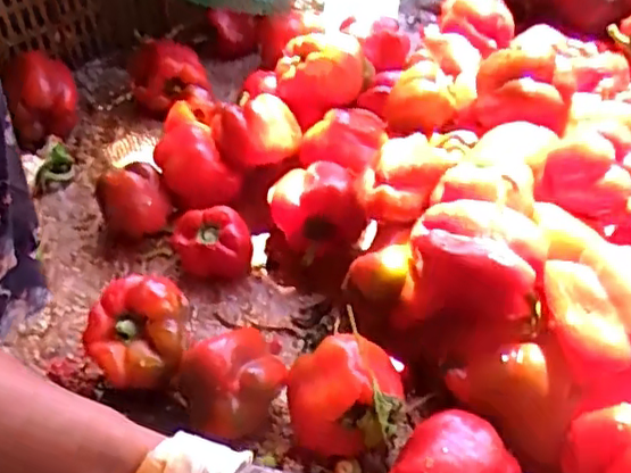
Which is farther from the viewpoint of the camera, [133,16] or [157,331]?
[133,16]

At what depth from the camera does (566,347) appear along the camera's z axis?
61.0 cm

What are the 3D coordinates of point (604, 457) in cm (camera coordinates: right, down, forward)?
(23.5, 18.0, 58.4)

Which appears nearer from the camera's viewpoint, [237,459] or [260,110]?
[237,459]

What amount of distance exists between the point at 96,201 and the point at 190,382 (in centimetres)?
35.2

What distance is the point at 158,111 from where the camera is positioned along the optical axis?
969 millimetres

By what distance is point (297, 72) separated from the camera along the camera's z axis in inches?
33.25

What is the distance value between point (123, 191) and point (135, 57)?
302mm

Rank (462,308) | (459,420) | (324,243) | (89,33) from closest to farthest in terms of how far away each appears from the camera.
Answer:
(459,420), (462,308), (324,243), (89,33)

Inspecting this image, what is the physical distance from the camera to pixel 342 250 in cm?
77.7

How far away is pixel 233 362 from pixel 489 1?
23.68 inches

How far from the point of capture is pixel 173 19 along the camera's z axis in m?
1.155

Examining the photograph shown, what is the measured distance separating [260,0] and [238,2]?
0.049 metres

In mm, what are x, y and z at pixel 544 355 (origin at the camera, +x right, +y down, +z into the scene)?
(201, 105, 637)

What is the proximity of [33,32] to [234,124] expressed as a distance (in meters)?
0.328

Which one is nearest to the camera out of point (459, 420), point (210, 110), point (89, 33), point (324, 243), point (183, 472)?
point (183, 472)

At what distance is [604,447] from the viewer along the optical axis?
0.579 meters

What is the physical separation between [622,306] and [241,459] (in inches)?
14.50

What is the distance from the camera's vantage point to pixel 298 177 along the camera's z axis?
80.4 cm

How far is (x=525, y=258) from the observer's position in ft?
2.093

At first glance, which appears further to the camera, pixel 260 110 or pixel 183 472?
pixel 260 110

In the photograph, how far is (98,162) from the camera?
947 mm

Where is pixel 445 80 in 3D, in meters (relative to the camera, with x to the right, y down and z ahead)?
(0.150, -0.180, 0.848)
